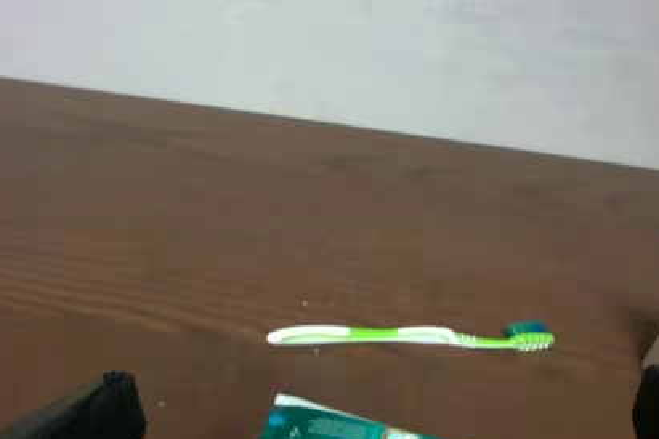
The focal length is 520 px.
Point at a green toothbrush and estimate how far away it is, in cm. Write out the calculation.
Pixel: (526, 335)
Opposite edges: (268, 336), (552, 336)
Size in the image = 552 - 268 = 284 px
Physical size: about 18.8 cm
Distance from the camera = focal length * physical size / size in the image = 520 * 18.8 / 284 = 34.4 cm
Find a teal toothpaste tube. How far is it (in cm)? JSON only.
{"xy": [316, 433], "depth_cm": 26.0}
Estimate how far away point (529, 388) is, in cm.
31.6
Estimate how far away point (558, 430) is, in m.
0.293
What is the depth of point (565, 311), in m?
0.383
